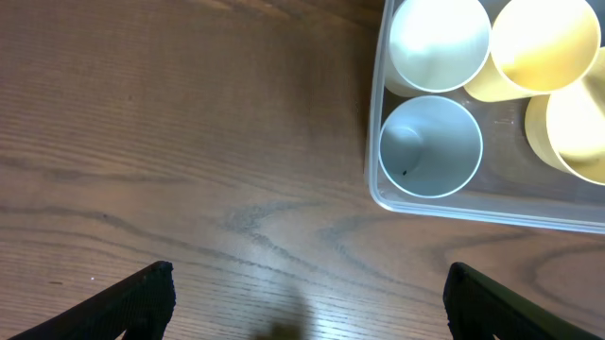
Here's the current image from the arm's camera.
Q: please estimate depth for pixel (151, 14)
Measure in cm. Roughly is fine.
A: about 31 cm
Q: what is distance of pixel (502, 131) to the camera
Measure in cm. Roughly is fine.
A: about 31 cm
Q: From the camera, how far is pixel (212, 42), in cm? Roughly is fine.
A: about 31 cm
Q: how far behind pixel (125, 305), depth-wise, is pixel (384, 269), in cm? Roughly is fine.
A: about 24 cm
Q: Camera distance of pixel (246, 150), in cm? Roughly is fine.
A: about 32 cm
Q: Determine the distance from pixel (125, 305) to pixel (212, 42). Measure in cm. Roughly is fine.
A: about 30 cm
